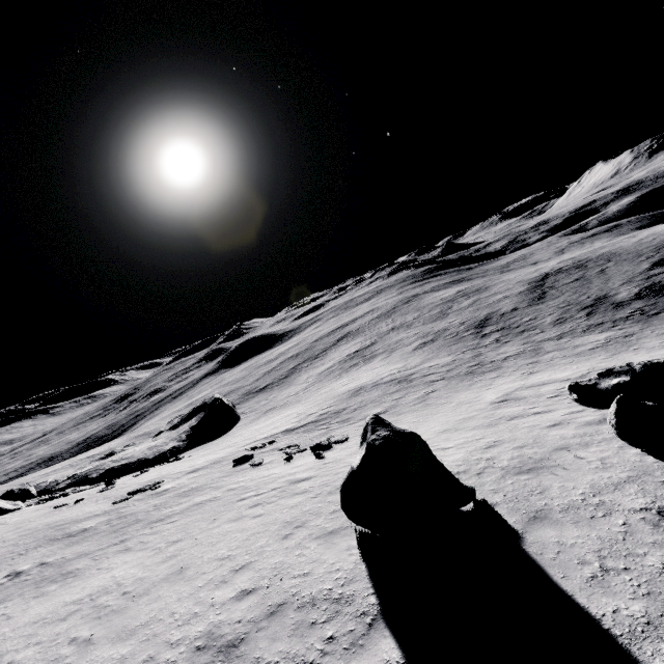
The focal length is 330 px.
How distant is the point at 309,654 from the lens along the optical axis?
5.55 metres

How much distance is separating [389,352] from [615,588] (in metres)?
43.1

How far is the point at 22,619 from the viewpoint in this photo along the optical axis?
29.9ft

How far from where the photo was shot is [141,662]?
638cm

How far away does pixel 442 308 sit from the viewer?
199ft

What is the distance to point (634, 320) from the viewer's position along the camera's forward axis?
1073 inches

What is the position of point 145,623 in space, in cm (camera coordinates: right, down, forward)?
(-419, 655, 747)

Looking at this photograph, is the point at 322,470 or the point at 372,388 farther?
the point at 372,388

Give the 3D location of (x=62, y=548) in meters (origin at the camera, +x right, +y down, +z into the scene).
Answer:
(-11.21, 9.01, 13.83)

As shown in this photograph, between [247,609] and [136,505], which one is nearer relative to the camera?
[247,609]

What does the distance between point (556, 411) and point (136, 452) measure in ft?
146

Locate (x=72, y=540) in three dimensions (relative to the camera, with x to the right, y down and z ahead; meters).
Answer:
(-11.41, 9.13, 14.57)

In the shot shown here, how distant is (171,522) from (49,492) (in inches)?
1442

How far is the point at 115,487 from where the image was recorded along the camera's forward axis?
80.6ft

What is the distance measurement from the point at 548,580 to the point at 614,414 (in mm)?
5116

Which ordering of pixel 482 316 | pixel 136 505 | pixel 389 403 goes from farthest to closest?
pixel 482 316, pixel 389 403, pixel 136 505

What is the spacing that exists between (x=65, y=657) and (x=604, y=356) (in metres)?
28.1

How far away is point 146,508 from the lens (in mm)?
16000

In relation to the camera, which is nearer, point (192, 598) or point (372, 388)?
point (192, 598)

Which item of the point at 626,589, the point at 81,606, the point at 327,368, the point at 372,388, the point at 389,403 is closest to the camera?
the point at 626,589

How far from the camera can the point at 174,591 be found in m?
8.28

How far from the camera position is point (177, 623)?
23.5 ft

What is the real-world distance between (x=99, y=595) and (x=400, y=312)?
71188mm
